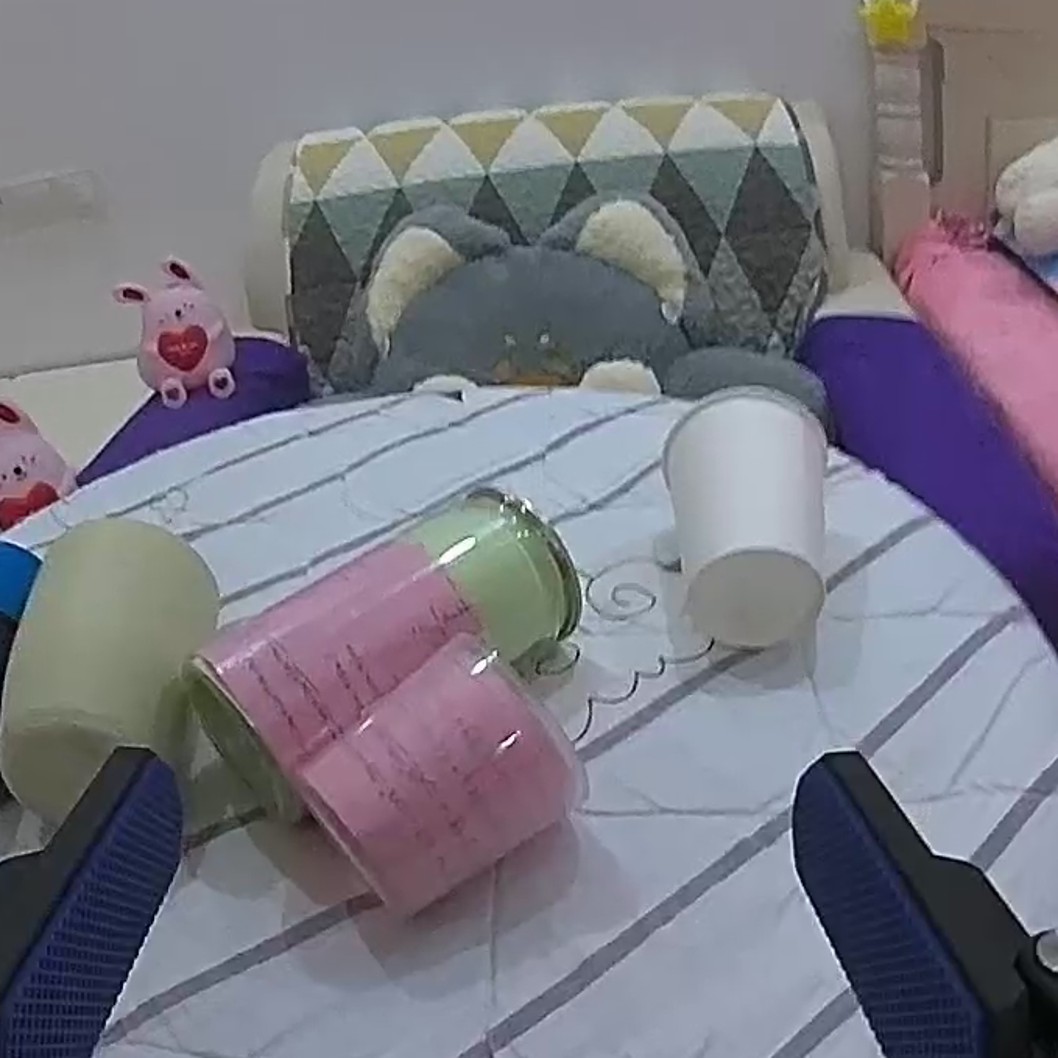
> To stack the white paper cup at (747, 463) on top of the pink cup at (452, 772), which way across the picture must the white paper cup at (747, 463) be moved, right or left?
Left
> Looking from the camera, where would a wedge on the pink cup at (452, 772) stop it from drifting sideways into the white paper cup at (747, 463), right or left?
Right
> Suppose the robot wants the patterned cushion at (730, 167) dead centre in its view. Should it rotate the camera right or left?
Right
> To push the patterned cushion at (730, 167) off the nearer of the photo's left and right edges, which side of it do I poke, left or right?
Left
